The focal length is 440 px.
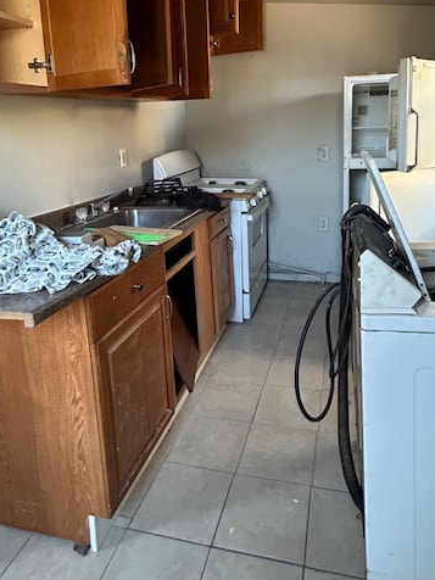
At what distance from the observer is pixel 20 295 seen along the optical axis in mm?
1221

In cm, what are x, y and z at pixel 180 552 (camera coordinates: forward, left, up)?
(162, 11, -81)

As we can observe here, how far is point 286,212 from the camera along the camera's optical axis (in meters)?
3.57

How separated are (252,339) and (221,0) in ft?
6.73

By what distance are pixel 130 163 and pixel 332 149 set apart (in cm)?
162

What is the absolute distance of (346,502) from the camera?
68.5 inches

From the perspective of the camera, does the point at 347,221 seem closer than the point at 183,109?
Yes

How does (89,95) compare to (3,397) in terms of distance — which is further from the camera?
(89,95)

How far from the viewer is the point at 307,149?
335 centimetres

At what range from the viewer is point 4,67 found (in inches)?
60.9

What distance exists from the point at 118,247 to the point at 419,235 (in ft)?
5.86

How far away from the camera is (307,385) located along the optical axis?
2.40 m

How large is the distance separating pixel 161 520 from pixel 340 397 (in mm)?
760

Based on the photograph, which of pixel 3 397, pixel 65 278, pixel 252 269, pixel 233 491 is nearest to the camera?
pixel 65 278

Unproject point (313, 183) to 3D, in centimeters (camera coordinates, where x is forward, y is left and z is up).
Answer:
(343, -79, 88)

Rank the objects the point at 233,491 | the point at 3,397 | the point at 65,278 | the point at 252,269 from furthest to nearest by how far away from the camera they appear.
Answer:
1. the point at 252,269
2. the point at 233,491
3. the point at 3,397
4. the point at 65,278

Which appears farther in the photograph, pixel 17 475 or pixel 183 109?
pixel 183 109

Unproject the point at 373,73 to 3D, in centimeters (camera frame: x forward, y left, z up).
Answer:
(302, -119, 165)

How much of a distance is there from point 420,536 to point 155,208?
1797 millimetres

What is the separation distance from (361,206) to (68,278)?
38.5 inches

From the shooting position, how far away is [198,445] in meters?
2.04

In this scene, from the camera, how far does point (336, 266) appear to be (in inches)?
142

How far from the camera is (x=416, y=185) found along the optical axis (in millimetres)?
2299
